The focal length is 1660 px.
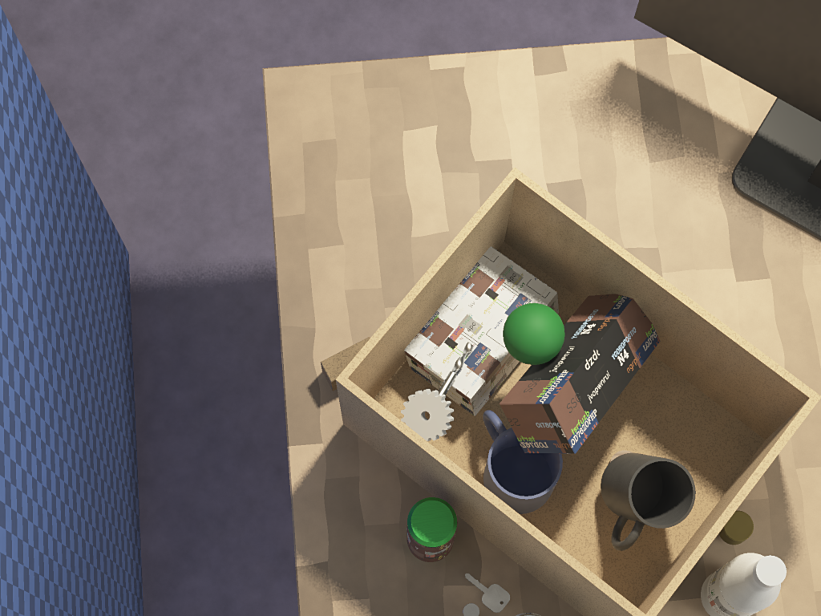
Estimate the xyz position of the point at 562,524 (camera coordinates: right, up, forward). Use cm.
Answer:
(17.3, -24.6, 188.2)

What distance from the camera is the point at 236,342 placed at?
8.749 ft

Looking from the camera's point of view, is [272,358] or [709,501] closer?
[709,501]

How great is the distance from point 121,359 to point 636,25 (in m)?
1.042

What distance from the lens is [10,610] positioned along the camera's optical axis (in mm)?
1656

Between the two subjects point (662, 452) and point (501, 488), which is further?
point (662, 452)

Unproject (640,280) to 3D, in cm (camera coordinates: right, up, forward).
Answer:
(24.4, 2.9, 176.1)

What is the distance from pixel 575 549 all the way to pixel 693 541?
0.151 m

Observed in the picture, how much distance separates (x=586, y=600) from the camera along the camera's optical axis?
69.09 inches

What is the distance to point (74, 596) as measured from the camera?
1.996 metres

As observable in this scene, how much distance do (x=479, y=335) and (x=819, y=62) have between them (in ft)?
1.562

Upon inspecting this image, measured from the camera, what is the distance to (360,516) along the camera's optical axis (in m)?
1.886

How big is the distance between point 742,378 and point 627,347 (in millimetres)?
127

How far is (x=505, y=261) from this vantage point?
74.71 inches

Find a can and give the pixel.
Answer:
[431, 529]

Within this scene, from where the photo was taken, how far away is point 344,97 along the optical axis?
2.028 meters

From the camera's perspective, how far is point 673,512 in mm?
1797

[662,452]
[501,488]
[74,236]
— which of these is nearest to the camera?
[501,488]

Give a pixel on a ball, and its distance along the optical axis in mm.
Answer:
(533, 334), 1749 mm
